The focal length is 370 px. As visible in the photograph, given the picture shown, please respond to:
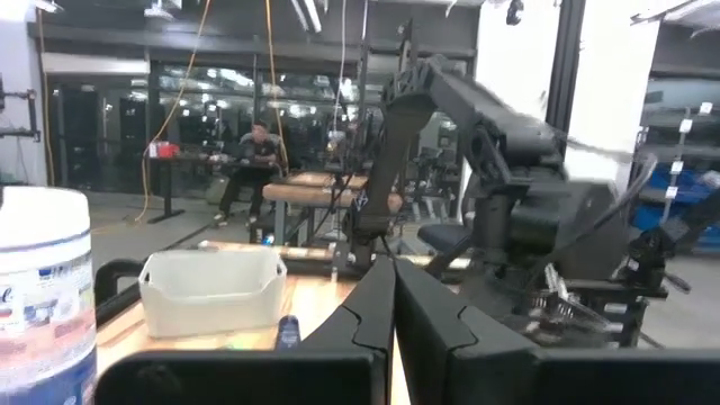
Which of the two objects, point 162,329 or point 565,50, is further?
point 565,50

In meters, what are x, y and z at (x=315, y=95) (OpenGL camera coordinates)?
(-0.473, 1.123, -3.683)

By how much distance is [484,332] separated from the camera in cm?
6.3

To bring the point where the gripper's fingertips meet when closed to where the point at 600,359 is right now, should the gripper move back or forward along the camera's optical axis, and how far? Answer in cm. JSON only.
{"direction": "back", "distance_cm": 7.5}

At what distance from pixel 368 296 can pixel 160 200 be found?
4.276 metres

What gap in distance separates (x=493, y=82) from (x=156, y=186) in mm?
3528

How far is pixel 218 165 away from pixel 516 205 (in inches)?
144.03

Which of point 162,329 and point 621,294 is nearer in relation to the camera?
point 162,329

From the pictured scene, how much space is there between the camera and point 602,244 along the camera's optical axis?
0.916ft

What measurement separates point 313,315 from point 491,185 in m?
0.371

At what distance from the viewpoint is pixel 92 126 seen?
371.1 centimetres

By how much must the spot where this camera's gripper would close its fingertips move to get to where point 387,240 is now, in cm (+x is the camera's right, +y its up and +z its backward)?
(4.4, -5.4, -67.0)

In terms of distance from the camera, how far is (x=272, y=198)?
76.64 inches

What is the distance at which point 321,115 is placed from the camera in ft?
12.114

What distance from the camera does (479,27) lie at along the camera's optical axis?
347.8cm

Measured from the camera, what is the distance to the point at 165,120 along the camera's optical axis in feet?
12.223

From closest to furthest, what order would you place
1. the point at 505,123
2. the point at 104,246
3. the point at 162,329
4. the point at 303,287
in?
the point at 505,123 < the point at 162,329 < the point at 303,287 < the point at 104,246

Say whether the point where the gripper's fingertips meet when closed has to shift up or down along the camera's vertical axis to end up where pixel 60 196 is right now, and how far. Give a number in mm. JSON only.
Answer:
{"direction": "up", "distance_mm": 27}

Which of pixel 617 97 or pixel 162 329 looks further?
pixel 617 97

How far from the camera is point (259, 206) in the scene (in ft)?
11.482

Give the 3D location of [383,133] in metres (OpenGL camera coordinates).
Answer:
(0.034, 0.119, -0.596)

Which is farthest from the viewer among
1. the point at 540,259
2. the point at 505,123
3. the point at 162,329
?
the point at 162,329

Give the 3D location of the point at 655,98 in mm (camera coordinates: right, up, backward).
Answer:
(2866, 1053, -3523)

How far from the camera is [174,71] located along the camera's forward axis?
368.2 centimetres

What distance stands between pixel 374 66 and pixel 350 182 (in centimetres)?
200.1

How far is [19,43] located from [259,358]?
517.2 cm

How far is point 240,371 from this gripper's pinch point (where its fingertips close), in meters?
0.078
